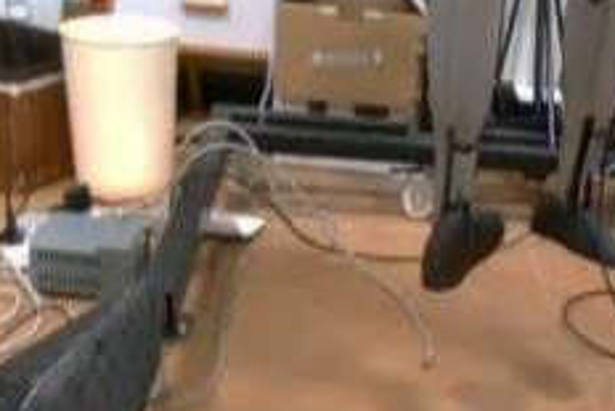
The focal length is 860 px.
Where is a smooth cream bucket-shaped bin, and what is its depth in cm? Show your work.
Position in the image: (117, 54)
Edges: (70, 107), (173, 107)
Size in the image = 173 - 70 = 103 px
Real size ≈ 21.0 cm
Depth = focal length × real size / size in the image = 860 × 21.0 / 103 = 175.3 cm
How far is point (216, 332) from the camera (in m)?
1.468
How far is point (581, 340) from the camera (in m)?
1.571
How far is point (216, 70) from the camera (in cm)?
235.1
